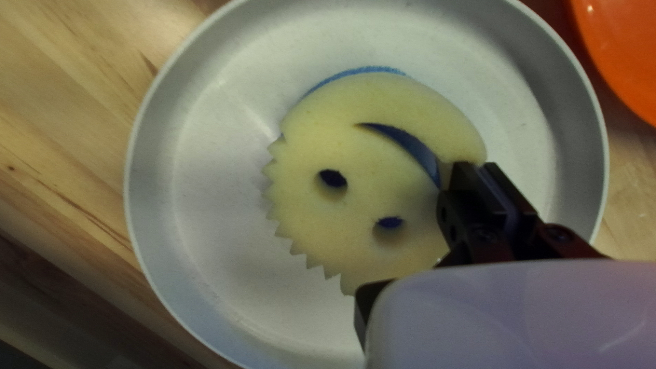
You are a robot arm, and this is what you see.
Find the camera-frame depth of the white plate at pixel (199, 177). That's 199 millimetres.
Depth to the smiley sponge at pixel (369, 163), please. 157 millimetres or so.
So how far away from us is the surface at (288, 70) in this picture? 177 millimetres from the camera.
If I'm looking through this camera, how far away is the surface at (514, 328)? Around 65 millimetres.
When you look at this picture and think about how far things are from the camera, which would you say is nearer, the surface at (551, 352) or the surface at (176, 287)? It looks like the surface at (551, 352) is nearer.
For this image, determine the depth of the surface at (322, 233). It's roughly 176 millimetres from the lens.
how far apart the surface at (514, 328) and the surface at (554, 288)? Approximately 15 millimetres.
